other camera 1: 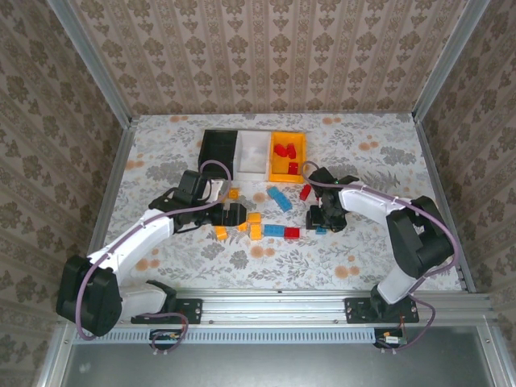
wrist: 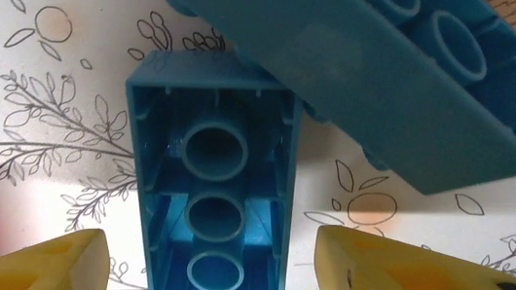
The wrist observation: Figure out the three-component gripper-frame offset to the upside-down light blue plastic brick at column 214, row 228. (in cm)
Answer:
0.0 centimeters to the right, then 1.1 centimeters up, then 0.6 centimeters back.
